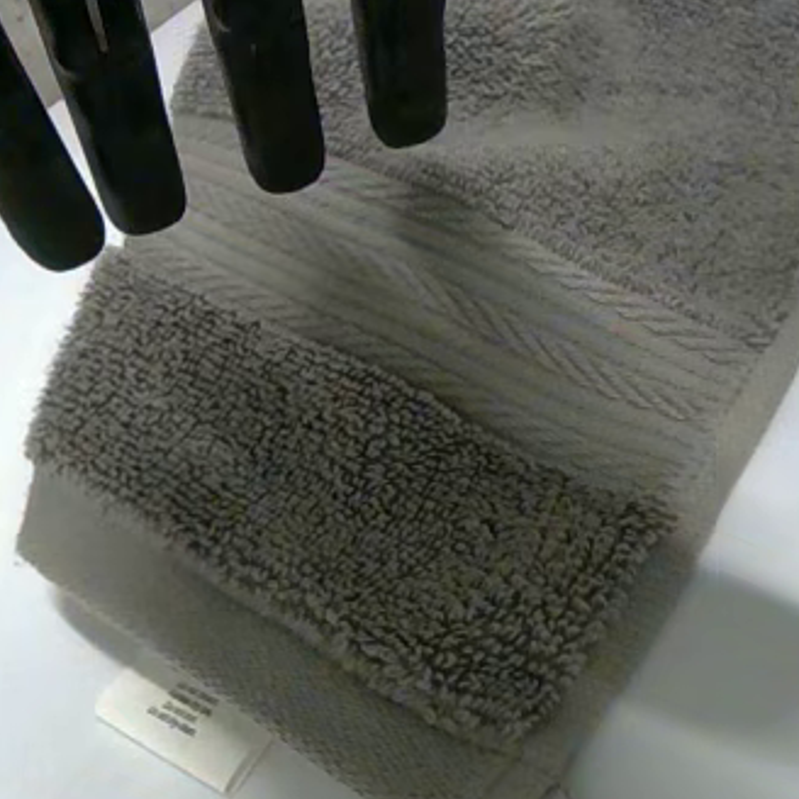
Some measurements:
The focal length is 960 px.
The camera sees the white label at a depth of 0.18 metres.
